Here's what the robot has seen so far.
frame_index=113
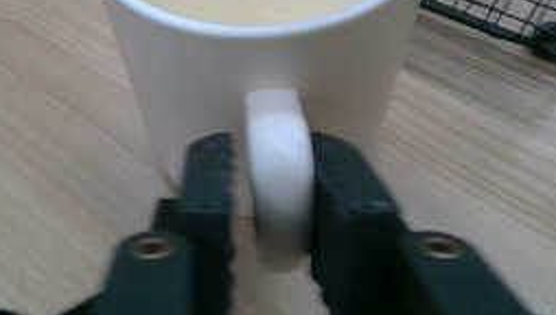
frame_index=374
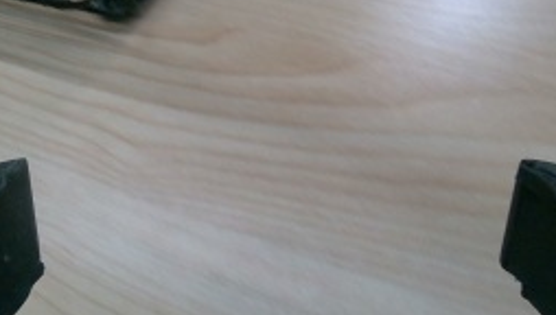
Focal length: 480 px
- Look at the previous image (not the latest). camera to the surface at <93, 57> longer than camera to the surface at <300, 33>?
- Yes.
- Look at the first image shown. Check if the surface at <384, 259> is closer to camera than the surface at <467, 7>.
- Yes.
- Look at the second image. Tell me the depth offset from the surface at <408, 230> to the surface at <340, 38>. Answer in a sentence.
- It's 4.5cm farther away.
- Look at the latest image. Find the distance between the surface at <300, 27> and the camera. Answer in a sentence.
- The surface at <300, 27> sits about 19.6cm away.
